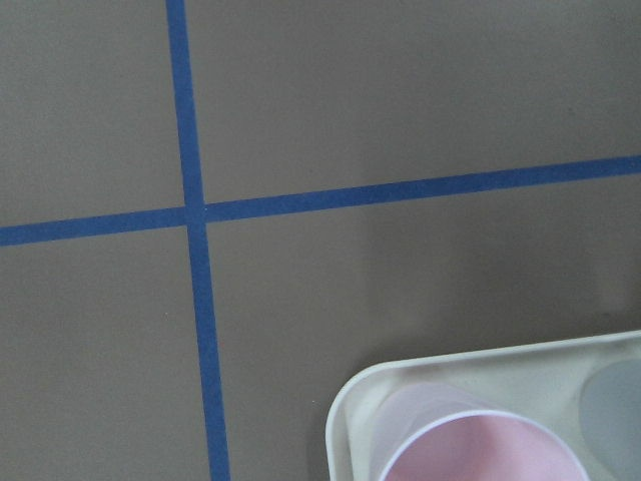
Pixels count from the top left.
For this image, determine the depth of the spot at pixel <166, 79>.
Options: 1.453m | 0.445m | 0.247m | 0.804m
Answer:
0.247m
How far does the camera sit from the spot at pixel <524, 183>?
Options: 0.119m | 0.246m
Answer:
0.246m
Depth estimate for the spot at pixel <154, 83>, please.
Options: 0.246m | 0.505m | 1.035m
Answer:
0.246m
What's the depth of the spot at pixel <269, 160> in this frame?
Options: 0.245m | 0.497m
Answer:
0.245m
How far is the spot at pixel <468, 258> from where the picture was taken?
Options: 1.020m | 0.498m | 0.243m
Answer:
0.243m
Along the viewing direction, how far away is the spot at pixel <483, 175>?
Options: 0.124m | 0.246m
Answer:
0.246m
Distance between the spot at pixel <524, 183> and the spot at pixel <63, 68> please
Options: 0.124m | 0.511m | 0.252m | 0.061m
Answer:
0.252m
